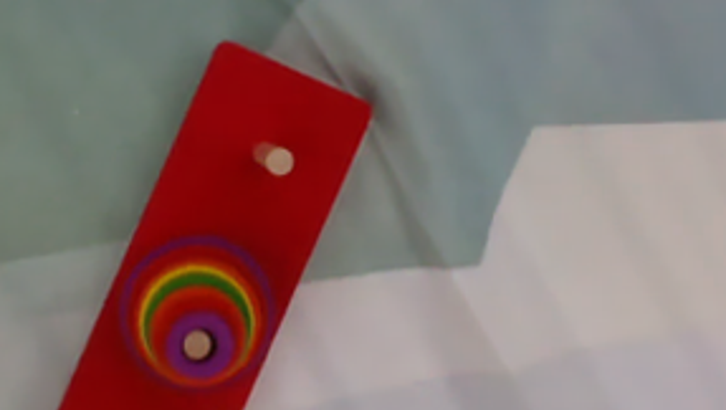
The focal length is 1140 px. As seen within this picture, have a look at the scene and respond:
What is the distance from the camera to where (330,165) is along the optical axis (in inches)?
15.58

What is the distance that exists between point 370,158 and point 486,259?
5.5cm

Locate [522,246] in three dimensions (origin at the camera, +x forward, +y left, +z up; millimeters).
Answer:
(418, -56, -15)

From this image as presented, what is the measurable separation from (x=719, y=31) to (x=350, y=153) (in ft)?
0.45

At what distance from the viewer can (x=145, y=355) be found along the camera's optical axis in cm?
37.0

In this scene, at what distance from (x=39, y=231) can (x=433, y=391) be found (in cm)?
15.2

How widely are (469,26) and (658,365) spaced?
13.9 centimetres

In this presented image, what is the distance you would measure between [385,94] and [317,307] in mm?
79

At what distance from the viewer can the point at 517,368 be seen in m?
0.42

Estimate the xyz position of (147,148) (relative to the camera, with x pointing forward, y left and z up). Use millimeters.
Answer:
(396, 75, 20)

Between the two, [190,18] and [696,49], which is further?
[696,49]

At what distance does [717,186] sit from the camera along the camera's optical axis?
1.397 ft

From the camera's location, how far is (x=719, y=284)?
0.43 m

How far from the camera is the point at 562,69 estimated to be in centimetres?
41.4

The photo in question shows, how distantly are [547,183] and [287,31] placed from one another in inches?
4.21

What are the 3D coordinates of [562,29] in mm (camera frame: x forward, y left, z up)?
(412, -70, 62)

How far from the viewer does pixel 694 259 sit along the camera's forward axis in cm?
42.7

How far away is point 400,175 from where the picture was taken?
409 mm

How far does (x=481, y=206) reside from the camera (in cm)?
41.4

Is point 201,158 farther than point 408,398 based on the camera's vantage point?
No
